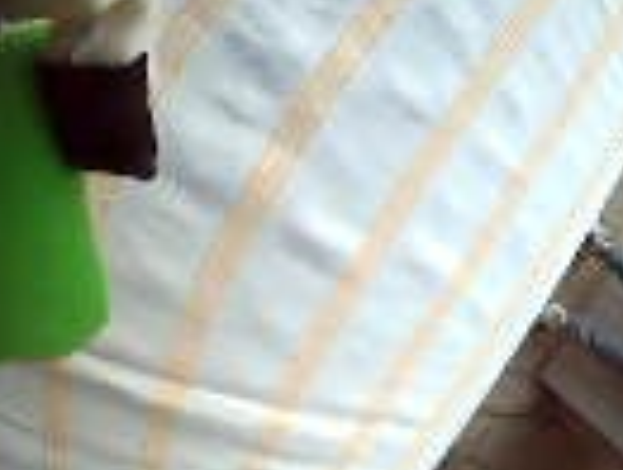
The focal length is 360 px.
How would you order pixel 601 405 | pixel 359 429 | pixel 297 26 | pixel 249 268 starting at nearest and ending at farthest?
pixel 297 26, pixel 249 268, pixel 359 429, pixel 601 405

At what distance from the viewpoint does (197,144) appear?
15.4 cm

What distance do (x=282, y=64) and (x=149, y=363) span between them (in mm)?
153

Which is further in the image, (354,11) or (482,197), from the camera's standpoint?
(482,197)

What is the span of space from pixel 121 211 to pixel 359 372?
15.5 centimetres

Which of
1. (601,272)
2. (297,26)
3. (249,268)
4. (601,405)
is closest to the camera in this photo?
(297,26)

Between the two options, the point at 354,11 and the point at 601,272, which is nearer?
the point at 354,11

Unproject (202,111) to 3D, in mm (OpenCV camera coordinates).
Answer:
(-47, -50, 151)

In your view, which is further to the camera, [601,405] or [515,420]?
[515,420]

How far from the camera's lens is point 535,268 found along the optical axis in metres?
0.219

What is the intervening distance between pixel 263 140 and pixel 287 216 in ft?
0.118

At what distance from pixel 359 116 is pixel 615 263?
1.404m

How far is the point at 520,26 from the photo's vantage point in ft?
0.525

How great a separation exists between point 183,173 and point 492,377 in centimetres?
25.6

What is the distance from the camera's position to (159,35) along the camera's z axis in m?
0.137

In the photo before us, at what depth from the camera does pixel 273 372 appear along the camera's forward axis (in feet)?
0.646

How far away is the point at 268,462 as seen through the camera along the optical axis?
21.7cm

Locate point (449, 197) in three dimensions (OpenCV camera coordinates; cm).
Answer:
(7.3, -2.2, 18.7)

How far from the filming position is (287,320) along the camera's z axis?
189 mm

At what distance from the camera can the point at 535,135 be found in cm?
18.4

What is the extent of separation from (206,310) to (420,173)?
126 millimetres

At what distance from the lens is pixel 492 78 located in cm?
16.8

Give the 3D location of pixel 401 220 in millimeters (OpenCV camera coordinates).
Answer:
(46, -8, 185)
